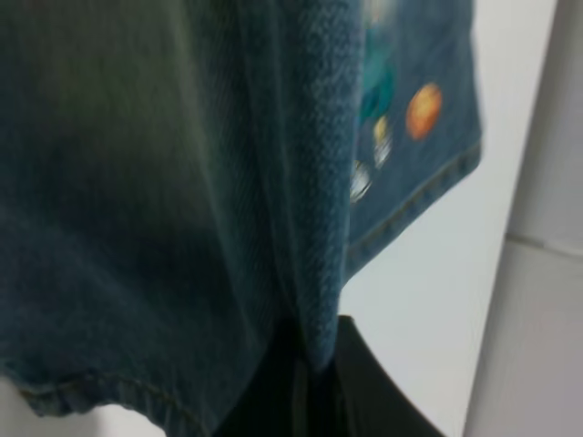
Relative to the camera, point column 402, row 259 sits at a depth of 35.7 cm.
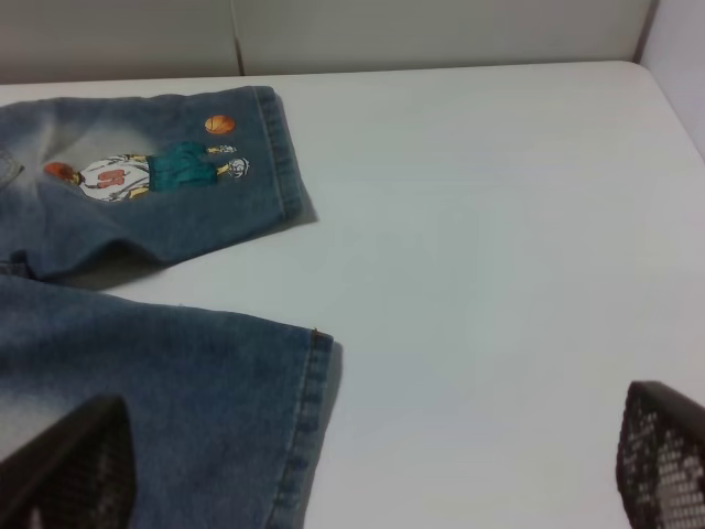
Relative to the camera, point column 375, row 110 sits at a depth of 63.4 cm.
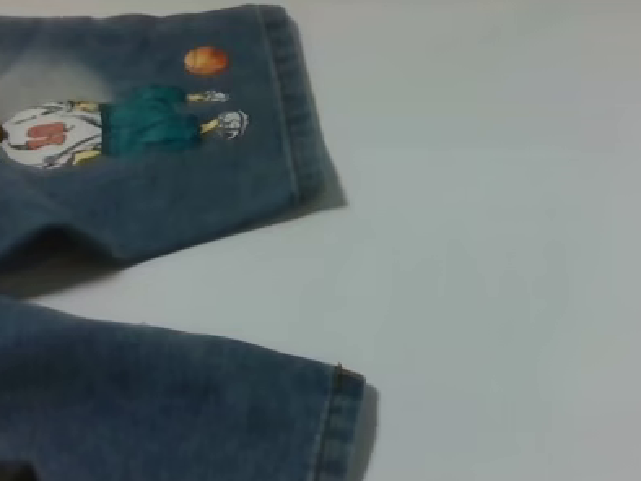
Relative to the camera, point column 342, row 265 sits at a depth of 50.8 cm.
